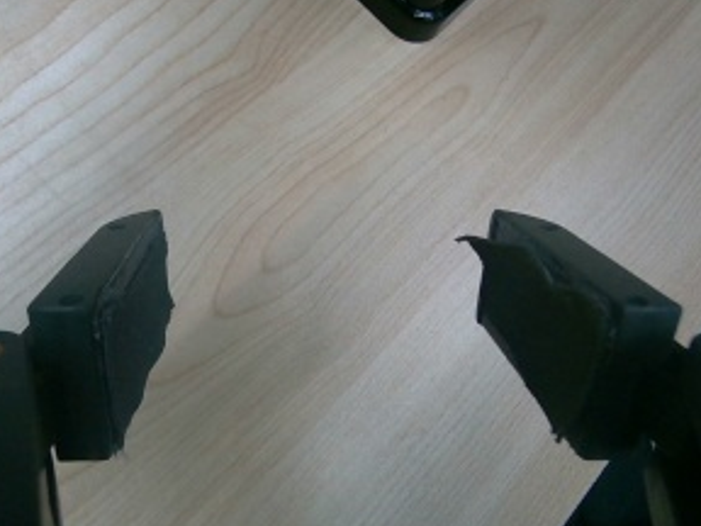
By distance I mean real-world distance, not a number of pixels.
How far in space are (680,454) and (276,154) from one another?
0.468 feet

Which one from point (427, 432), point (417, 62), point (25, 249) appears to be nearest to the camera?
point (25, 249)

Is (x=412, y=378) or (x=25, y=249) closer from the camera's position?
(x=25, y=249)

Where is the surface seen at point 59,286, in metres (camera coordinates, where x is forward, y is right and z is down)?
(0.074, -0.043, 0.003)

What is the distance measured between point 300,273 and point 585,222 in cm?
11.1

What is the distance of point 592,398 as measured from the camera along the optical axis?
79 millimetres

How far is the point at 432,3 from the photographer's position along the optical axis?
19.0 centimetres

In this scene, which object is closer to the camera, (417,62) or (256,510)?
(256,510)

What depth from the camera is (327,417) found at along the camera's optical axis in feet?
0.558

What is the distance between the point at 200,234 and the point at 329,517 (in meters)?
0.098

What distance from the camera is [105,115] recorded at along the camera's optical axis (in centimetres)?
16.7

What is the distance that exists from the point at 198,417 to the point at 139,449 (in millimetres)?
19

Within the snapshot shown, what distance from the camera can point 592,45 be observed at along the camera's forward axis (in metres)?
0.226

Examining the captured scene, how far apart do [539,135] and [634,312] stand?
15.2 centimetres

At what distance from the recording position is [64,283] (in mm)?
74

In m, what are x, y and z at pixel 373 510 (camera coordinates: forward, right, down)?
(0.169, 0.007, 0.078)

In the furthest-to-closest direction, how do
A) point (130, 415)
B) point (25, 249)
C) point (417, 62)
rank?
point (417, 62)
point (25, 249)
point (130, 415)

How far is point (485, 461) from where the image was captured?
18.2 centimetres

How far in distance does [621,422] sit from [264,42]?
0.164 m

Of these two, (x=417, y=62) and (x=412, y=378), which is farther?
(x=417, y=62)

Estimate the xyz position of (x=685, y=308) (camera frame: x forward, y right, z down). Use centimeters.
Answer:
(21.4, 12.4, 1.7)

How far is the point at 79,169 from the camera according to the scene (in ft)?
0.531

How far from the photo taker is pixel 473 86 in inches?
8.15
